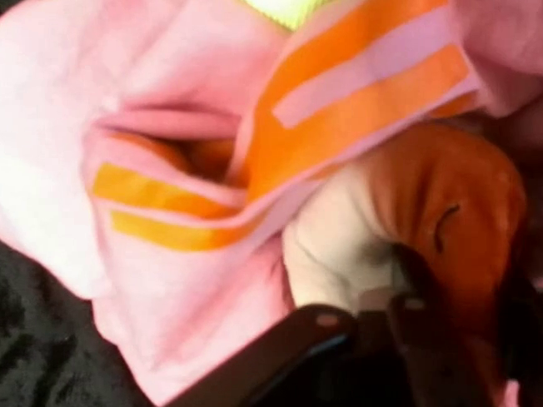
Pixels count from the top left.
Q: What distance separates the plush toy near [425, 203] from the camera in inches? It may not be in the frame, in which case answer "null".
A: roughly 5.8in
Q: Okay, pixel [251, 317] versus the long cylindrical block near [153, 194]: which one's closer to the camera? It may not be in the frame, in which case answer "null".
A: null
Q: How far away from the viewer does pixel [13, 26] sit in inches?
A: roughly 7.1in
